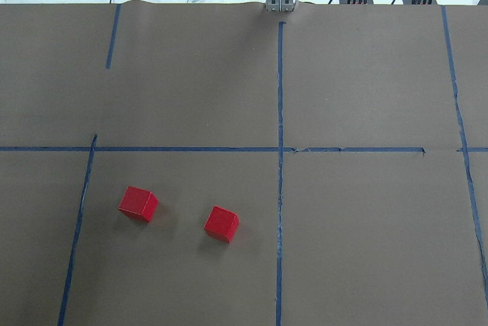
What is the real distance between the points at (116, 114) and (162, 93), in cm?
11.1
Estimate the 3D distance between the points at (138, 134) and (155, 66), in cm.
18.3
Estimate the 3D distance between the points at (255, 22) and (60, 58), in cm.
46.6
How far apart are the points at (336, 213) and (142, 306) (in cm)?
41.6
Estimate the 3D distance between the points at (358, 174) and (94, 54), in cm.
67.8
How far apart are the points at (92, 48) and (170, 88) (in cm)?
22.4
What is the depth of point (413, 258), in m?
0.818
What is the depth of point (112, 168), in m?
0.882
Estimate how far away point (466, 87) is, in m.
0.960
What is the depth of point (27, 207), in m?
0.852
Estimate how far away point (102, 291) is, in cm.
79.0
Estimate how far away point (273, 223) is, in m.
0.845
